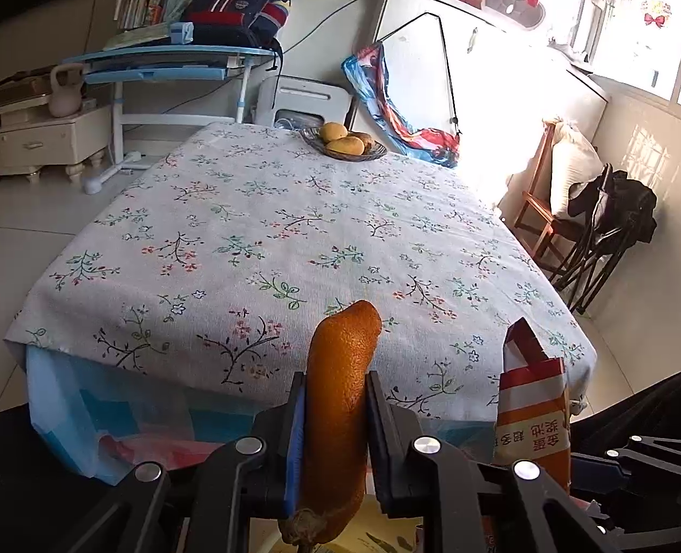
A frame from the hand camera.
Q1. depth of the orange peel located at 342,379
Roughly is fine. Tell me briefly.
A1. The camera is 11 cm from the orange peel located at 342,379.

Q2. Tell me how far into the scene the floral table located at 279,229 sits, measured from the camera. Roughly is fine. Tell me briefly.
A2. Roughly 29 cm from the viewpoint.

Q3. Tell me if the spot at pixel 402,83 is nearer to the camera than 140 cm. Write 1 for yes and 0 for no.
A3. 1

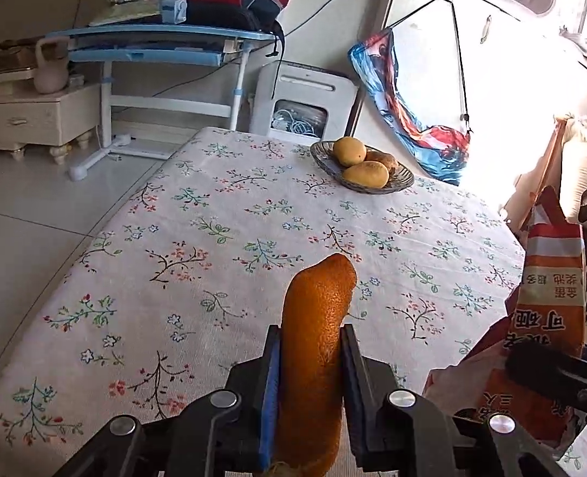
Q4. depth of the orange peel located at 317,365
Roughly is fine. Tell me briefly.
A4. The camera is 10 cm from the orange peel located at 317,365.

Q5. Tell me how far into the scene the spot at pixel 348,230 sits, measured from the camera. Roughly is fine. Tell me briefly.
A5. Roughly 34 cm from the viewpoint.

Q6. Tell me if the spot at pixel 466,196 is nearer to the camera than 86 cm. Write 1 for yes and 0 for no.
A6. 1

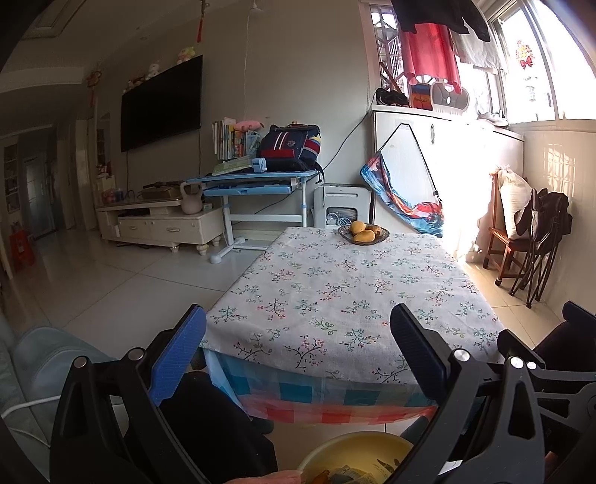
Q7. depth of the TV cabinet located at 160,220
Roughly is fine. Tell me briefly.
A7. The camera is 159 cm from the TV cabinet located at 160,220.

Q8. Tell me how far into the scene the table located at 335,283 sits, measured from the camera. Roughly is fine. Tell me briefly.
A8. Roughly 43 cm from the viewpoint.

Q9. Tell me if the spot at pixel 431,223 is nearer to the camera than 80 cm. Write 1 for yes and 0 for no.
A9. 0

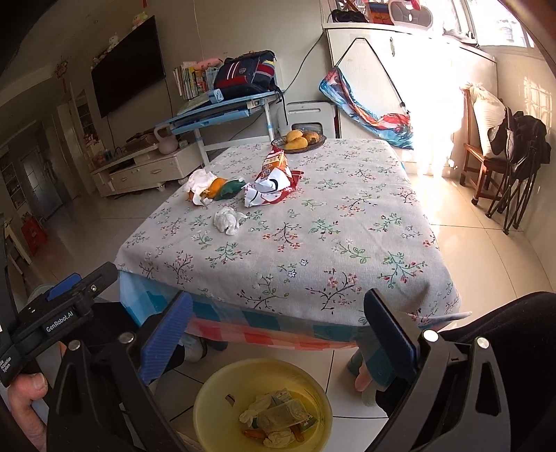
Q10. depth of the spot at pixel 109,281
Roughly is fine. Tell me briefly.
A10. The camera is 14 cm from the spot at pixel 109,281.

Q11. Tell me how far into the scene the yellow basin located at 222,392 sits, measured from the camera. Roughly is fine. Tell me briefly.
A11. Roughly 30 cm from the viewpoint.

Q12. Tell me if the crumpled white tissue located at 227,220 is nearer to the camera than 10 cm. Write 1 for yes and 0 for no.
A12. 0

